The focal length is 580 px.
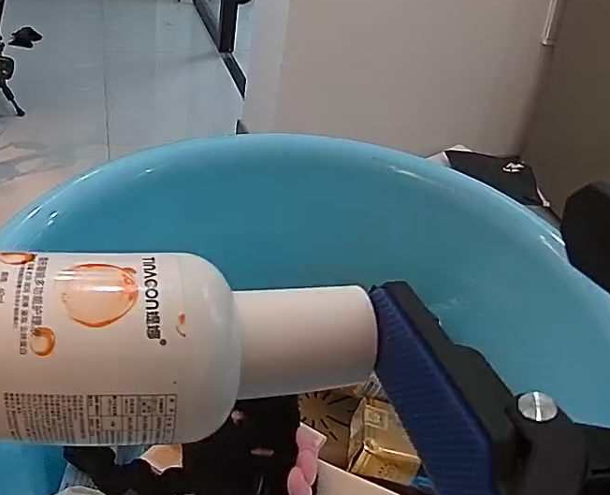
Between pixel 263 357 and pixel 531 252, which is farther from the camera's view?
pixel 531 252

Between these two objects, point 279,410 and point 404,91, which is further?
point 404,91

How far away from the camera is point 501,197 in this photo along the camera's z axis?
1.033ft

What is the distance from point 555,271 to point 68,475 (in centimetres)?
24.9

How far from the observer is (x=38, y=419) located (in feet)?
0.293

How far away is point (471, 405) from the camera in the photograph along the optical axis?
3.37 inches

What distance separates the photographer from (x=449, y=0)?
1.501 metres

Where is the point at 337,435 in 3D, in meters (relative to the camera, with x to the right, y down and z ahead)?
(0.021, 0.100, 0.297)

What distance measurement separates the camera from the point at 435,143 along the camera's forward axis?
6.008 ft

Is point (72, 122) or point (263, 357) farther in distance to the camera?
point (72, 122)

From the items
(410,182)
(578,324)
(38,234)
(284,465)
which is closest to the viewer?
(284,465)

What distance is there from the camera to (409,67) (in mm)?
1604

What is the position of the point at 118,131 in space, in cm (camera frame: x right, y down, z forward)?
(-63.3, -39.1, 185.1)

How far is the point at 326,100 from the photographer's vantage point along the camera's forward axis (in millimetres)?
1590

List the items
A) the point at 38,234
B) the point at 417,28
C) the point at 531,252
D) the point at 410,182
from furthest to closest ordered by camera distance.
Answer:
the point at 417,28
the point at 410,182
the point at 531,252
the point at 38,234

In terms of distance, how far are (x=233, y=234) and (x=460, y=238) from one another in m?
0.130

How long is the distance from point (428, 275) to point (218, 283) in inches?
9.66

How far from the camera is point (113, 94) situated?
203.4cm

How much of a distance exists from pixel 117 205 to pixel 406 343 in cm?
20.6

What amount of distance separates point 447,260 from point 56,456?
0.744 feet

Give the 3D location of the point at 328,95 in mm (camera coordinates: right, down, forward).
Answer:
(74, -419, 1582)

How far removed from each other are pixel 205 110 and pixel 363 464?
1955mm

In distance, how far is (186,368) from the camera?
0.095 m
